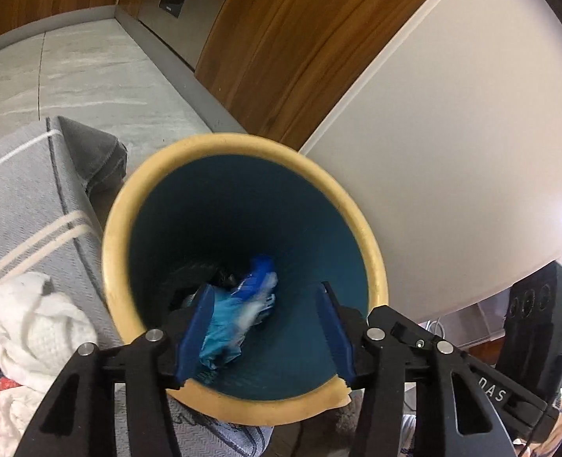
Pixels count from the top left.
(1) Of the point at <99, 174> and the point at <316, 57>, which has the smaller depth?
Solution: the point at <99, 174>
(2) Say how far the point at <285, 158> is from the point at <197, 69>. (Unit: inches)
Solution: roughly 19.2 inches
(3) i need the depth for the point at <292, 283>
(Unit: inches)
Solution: roughly 13.7 inches
